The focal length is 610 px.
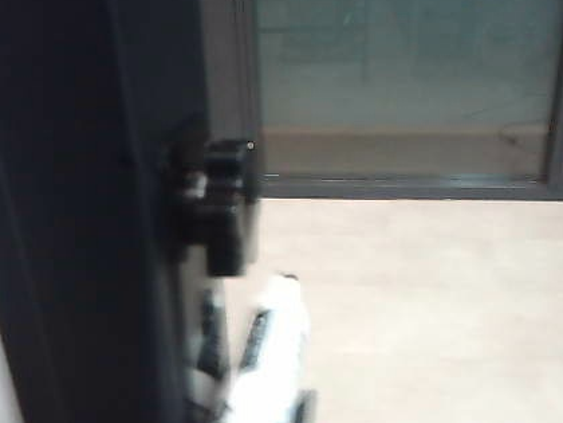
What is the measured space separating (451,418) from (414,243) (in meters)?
0.774

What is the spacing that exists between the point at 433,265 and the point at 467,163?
0.544m

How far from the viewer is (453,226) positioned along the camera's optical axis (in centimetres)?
208.3

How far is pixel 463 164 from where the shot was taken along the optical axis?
7.297ft

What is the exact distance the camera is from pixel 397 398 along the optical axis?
1.325 m

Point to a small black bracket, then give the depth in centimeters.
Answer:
(217, 204), 9.4 centimeters

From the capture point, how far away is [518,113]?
2128mm

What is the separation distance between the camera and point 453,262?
1856 mm

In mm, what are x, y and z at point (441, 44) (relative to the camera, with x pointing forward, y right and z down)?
(2047, 531, -551)

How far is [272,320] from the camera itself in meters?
0.150

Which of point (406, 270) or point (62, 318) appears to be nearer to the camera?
point (62, 318)

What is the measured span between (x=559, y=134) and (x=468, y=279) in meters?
0.720

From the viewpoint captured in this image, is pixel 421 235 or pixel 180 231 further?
pixel 421 235

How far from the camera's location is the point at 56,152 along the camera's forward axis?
3.20 inches

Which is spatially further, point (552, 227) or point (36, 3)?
point (552, 227)

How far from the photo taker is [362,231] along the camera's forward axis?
205.4 centimetres

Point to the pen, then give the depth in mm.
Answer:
(258,420), 117 mm

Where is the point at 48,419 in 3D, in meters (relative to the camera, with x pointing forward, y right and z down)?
(0.107, -0.041, 0.037)

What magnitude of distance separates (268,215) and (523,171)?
932 mm
